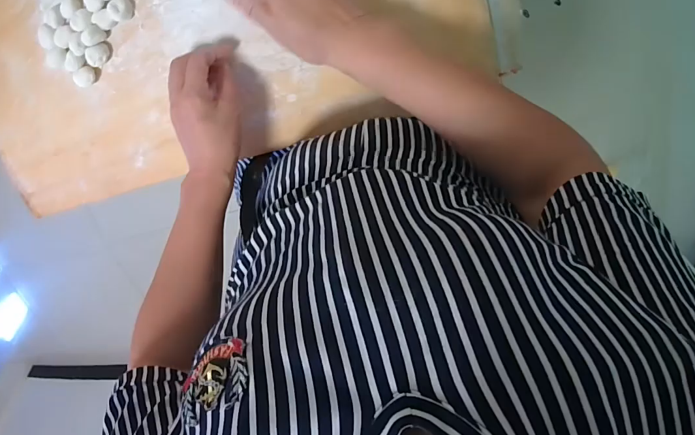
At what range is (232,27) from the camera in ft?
1.27

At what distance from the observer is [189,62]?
0.35 meters

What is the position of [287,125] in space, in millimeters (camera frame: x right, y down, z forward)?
(-70, -107, 458)

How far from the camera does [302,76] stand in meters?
0.43

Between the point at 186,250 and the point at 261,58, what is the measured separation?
0.23 metres

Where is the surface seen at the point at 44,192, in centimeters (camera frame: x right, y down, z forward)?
(-44.4, -3.0, 46.6)

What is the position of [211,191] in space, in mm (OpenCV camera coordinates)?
(-133, -25, 375)

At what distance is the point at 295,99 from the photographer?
0.44 m

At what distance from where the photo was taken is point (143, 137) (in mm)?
445

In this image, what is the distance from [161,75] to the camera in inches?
16.10

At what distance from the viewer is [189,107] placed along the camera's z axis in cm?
34.8

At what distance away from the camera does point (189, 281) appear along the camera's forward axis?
35.3 cm

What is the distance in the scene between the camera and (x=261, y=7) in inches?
12.11
